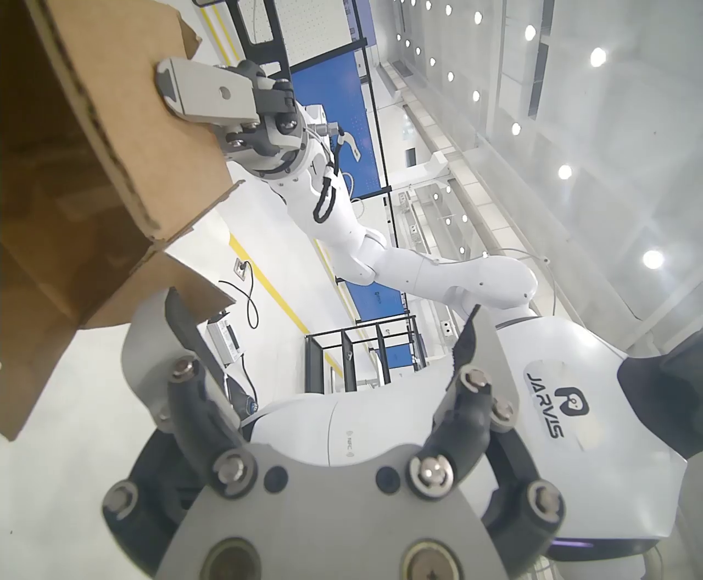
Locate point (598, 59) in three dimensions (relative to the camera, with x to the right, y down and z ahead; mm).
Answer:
(3028, -2710, 2606)

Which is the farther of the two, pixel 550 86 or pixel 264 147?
pixel 550 86

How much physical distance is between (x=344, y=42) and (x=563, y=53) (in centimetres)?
304.7

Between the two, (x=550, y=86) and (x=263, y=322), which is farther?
(x=550, y=86)

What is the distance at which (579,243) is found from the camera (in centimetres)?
368.0

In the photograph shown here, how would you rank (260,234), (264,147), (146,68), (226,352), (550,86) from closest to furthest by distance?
1. (146,68)
2. (264,147)
3. (226,352)
4. (260,234)
5. (550,86)

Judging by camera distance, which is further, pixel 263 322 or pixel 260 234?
pixel 260 234

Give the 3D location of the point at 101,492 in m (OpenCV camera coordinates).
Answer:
(-0.257, 0.218, 0.262)

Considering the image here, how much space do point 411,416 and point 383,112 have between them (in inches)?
274.97

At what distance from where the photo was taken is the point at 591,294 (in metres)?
3.691

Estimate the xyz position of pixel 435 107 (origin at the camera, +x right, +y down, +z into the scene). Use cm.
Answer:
(217.7, -408.8, 557.7)

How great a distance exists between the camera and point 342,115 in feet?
8.815

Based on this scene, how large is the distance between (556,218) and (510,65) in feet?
8.092

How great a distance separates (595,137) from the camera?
300.0 cm

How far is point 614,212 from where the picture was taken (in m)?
3.069

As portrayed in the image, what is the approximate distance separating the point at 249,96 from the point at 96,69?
0.228ft

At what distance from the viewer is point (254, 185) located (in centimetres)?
230.6

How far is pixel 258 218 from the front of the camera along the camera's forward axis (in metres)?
2.239

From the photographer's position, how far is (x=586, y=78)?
9.301 feet

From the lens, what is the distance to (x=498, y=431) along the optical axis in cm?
6.9

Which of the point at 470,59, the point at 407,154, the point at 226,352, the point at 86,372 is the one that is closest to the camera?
the point at 86,372

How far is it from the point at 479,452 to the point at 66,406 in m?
0.377

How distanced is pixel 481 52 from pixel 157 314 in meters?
6.186
